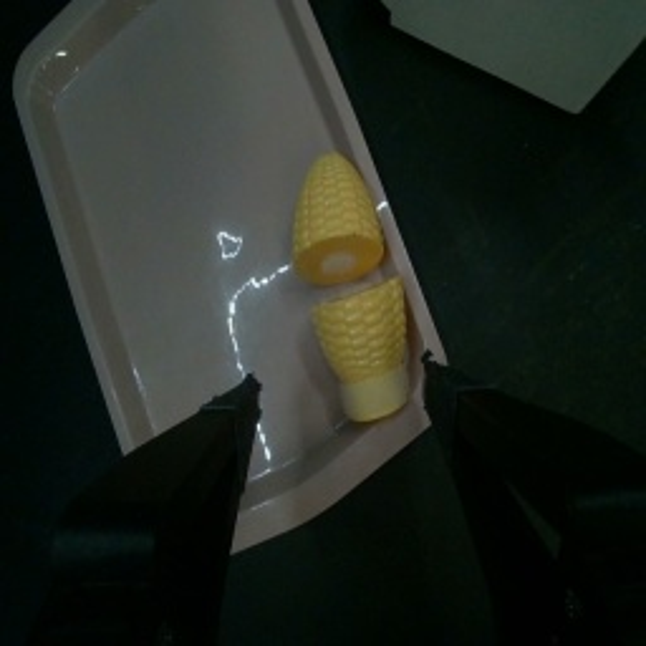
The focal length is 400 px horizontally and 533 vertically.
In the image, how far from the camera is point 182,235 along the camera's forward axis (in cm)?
19.8

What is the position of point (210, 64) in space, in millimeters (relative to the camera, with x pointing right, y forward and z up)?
(-58, 199, 100)

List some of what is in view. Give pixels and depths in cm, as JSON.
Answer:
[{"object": "corn", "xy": [362, 331], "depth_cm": 15.3}, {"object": "pale pink tray", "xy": [152, 228], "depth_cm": 20.1}]

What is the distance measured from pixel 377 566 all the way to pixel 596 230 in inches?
5.84

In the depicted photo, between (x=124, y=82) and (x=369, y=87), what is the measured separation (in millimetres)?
128

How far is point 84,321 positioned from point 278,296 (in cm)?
9.6

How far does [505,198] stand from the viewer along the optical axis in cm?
17.7

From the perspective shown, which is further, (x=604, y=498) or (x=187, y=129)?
(x=187, y=129)

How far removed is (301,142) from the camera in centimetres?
19.1

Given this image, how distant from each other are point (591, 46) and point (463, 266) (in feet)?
0.244

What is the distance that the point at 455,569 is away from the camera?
0.575 ft

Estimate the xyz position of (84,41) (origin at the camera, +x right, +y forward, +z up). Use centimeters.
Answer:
(-12.4, 20.3, 11.1)

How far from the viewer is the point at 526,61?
16.0 centimetres

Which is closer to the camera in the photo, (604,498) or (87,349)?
(604,498)

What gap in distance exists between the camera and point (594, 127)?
17.3 centimetres

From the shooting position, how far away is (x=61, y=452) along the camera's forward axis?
20.4 centimetres

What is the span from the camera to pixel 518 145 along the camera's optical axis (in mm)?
177
